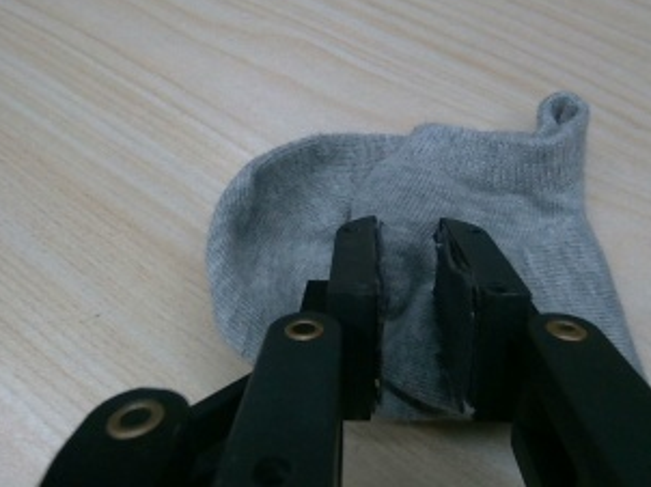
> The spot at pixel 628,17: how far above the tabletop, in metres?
about 0.000 m
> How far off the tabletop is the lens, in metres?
about 0.115 m
